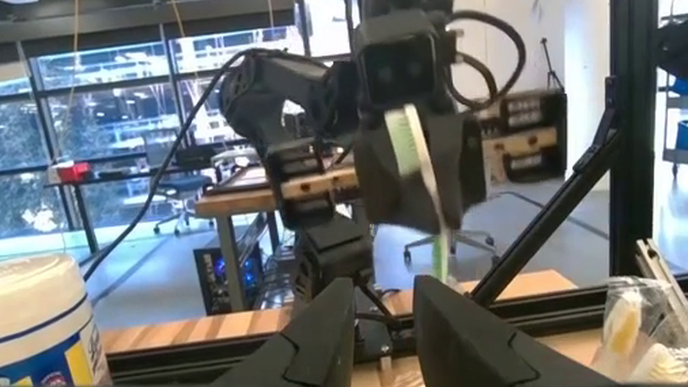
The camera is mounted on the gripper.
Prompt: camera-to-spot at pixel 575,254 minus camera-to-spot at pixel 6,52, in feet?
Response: -3.7 feet

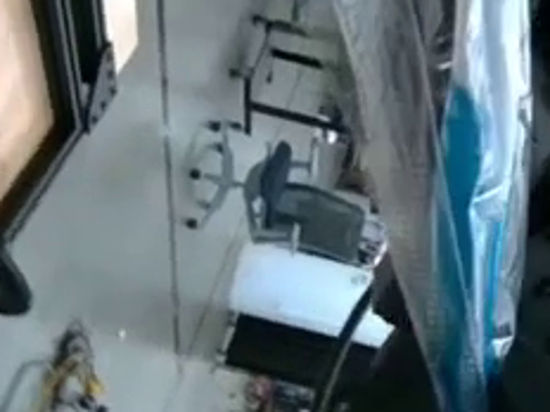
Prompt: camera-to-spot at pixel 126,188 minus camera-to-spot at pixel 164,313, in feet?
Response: -4.3 feet

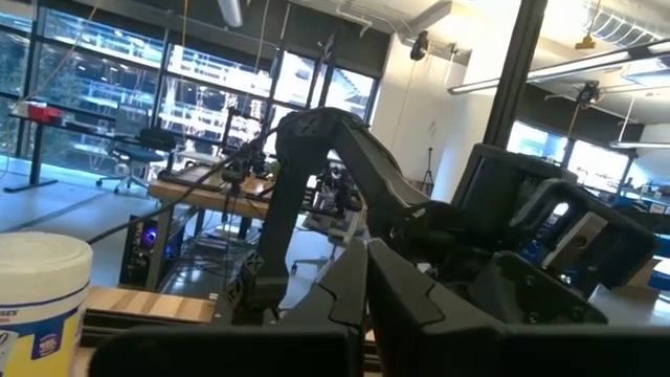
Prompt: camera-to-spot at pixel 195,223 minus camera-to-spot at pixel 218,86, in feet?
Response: -4.3 feet

